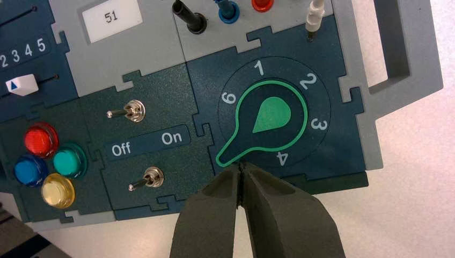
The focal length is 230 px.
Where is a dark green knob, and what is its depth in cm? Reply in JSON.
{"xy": [272, 116], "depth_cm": 13.3}
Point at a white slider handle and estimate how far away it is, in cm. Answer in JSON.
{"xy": [22, 85], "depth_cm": 18.2}
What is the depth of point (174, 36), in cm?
16.3
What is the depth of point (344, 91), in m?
0.142
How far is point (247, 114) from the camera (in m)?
0.146
